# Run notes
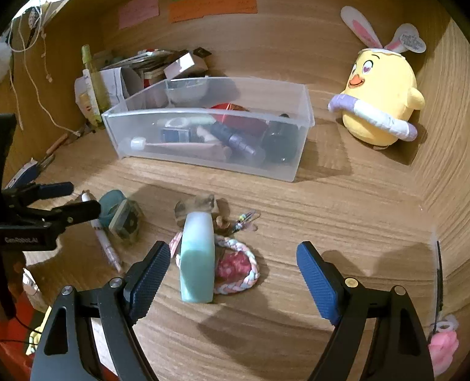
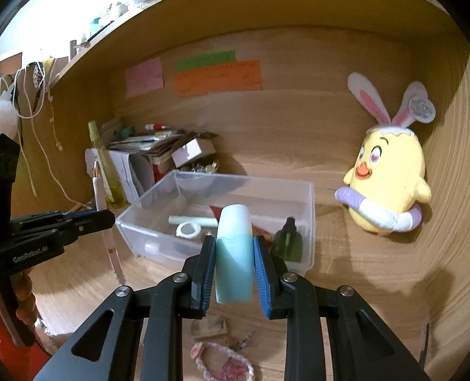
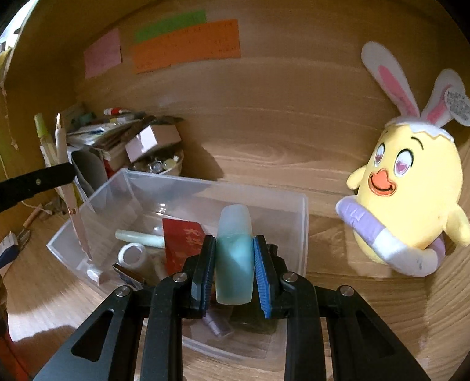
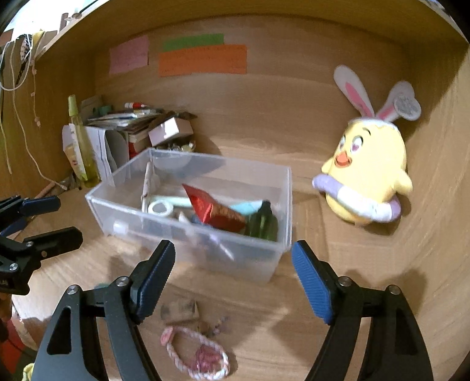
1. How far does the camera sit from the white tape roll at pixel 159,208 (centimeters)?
26.7
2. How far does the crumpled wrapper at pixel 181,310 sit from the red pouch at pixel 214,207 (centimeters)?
12.2
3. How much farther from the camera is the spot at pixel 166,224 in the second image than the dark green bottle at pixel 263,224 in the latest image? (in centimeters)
7.9
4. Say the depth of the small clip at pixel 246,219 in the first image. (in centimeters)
16.9
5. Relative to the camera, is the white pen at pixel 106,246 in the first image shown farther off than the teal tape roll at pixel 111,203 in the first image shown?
No
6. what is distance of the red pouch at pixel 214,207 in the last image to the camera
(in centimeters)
21.7
